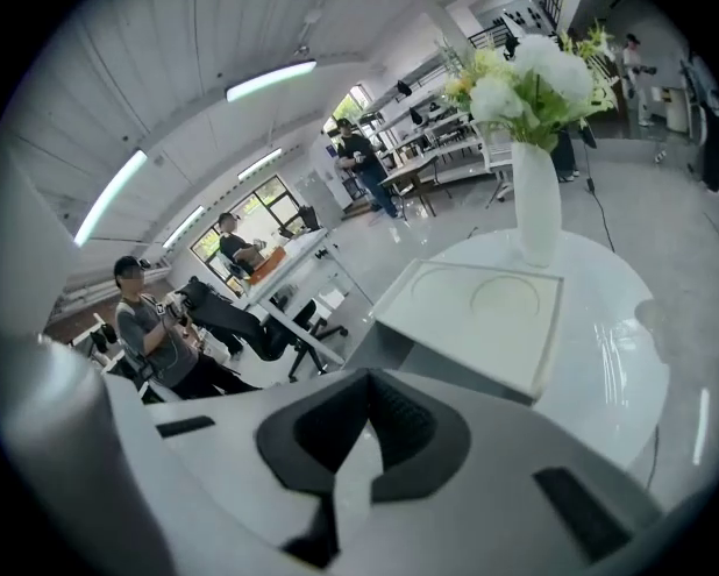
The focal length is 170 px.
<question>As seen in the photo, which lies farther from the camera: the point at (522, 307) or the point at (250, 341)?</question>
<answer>The point at (250, 341)</answer>
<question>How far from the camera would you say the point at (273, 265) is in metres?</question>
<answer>1.123m</answer>
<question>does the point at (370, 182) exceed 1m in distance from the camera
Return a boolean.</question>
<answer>True</answer>
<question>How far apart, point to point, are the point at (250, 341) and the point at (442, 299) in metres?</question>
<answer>1.251m</answer>
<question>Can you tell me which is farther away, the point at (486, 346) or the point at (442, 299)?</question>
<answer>The point at (442, 299)</answer>
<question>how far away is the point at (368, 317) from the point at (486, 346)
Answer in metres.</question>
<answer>1.382m</answer>
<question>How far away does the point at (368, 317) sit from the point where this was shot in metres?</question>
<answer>1.516m</answer>
